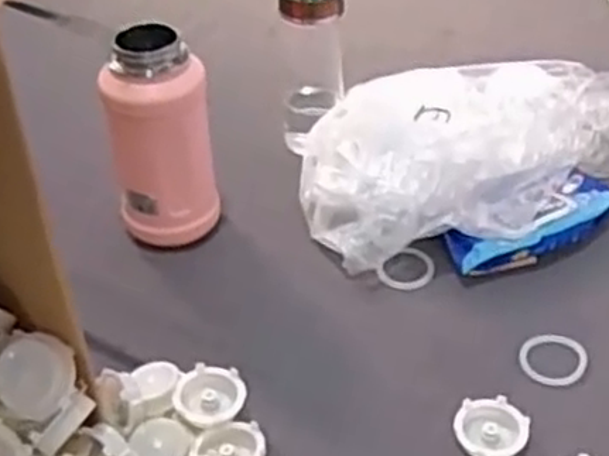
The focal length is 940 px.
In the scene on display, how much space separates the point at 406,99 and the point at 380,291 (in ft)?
0.786

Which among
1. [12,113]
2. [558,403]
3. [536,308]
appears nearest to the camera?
[12,113]

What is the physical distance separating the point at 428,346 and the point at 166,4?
72.2 centimetres

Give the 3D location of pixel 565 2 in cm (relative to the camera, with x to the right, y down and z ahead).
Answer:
(38.3, -33.1, 139.2)

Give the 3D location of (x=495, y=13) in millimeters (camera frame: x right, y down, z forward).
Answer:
(277, -311, 1380)

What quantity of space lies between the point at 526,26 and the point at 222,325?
72.0 cm

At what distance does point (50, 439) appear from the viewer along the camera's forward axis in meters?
0.642

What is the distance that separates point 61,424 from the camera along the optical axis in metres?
0.644

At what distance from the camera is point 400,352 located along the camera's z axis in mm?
840

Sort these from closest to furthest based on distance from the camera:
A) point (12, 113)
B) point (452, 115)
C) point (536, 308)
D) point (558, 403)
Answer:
point (12, 113), point (558, 403), point (536, 308), point (452, 115)

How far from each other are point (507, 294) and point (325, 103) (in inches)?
12.60

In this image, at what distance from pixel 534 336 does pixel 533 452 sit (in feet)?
0.451

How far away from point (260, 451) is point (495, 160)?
1.278ft

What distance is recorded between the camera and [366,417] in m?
0.786

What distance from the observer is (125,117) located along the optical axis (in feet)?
2.922

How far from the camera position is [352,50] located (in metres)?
1.309

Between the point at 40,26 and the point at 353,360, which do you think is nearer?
the point at 353,360

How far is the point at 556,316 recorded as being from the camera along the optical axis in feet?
2.887

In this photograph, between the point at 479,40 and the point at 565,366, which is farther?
the point at 479,40

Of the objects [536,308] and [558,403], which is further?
[536,308]

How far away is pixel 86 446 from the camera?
0.680m

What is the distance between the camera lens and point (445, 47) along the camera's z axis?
131.3cm

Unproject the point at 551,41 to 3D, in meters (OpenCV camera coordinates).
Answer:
(0.344, -0.259, 1.320)
